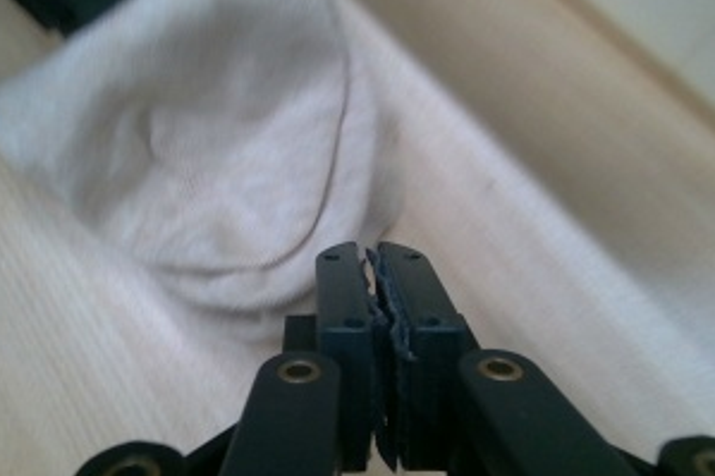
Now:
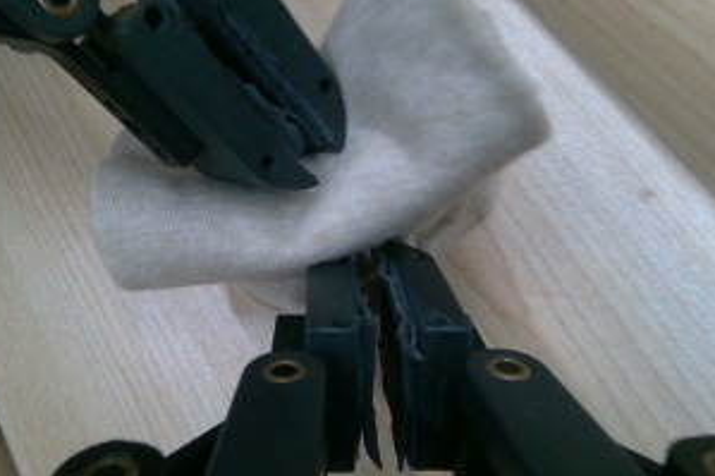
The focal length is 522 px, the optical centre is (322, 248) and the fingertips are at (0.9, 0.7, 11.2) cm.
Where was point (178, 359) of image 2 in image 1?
[105, 351]
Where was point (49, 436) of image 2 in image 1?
out of view
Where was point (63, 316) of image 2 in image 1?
out of view
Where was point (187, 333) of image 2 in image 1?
[112, 325]
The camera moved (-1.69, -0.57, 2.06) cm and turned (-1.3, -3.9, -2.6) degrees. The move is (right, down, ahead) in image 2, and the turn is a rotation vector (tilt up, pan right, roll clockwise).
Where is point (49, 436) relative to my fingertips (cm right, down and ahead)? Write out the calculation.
Same point in image 1: out of view, so can't triangulate
Depth by eye ≈ 12.9 cm
Right of the camera = (x − centre x) × depth / focal length = (49 − 322) × 12.9 / 522 = -6.7 cm
Down from the camera = (y − centre y) × depth / focal length = (436 − 248) × 12.9 / 522 = 4.6 cm
From the fingertips = (right, down, depth) − fingertips = (-6.7, 4.6, 12.9) − (0.9, 0.7, 11.2) = (-7.6, 3.9, 1.7) cm
Would closing now pinch that exact spot? no
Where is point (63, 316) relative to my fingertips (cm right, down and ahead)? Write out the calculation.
Same point in image 1: out of view, so can't triangulate
Depth by eye ≈ 13.5 cm
Right of the camera = (x − centre x) × depth / focal length = (63 − 322) × 13.5 / 522 = -6.7 cm
Down from the camera = (y − centre y) × depth / focal length = (316 − 248) × 13.5 / 522 = 1.8 cm
From the fingertips = (right, down, depth) − fingertips = (-6.7, 1.8, 13.5) − (0.9, 0.7, 11.2) = (-7.6, 1.1, 2.3) cm
Would closing now pinch that exact spot? no
